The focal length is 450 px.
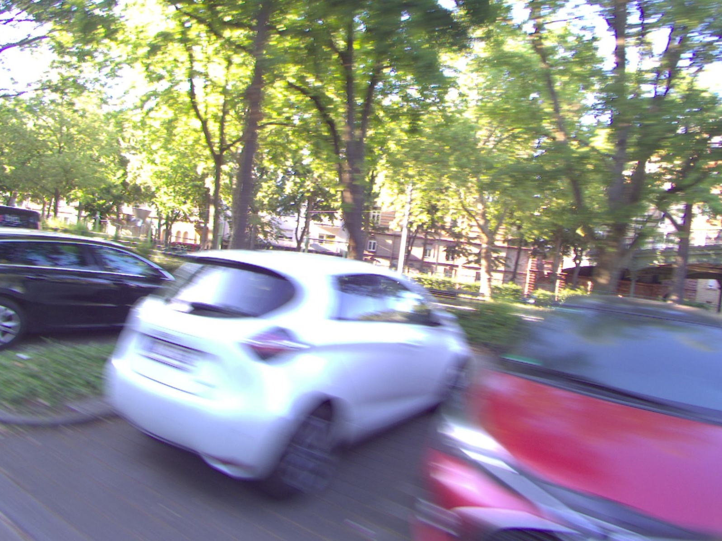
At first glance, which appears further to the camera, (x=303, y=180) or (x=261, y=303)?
(x=303, y=180)

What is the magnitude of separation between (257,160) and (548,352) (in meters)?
4.66

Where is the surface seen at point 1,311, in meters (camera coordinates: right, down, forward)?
(-4.43, 0.49, 5.51)

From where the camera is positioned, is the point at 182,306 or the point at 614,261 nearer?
the point at 182,306

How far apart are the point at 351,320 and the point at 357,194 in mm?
9125

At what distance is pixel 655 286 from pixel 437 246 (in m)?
25.3

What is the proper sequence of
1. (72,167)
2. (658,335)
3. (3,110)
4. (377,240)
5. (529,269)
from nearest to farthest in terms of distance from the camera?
(658,335)
(3,110)
(72,167)
(529,269)
(377,240)

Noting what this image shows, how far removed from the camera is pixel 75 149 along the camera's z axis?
2937cm

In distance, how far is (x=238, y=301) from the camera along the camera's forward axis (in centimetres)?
295

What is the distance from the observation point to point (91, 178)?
27696 millimetres

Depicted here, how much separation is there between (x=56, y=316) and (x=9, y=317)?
0.50 meters

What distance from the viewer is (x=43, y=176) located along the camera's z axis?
1108 inches

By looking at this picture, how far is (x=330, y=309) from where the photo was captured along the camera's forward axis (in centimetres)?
308

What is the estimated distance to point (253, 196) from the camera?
647 centimetres

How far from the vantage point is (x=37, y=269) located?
584 centimetres

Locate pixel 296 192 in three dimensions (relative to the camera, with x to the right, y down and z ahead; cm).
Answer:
(-632, -741, 4414)

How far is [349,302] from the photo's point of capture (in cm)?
343

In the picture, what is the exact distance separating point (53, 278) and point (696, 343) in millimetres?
6978

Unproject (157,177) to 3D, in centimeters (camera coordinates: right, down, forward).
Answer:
(-1704, -743, 3751)

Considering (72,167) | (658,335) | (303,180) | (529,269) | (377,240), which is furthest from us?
(377,240)

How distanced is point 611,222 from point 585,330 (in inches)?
389

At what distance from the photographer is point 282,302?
288 cm

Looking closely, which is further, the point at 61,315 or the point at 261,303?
the point at 61,315
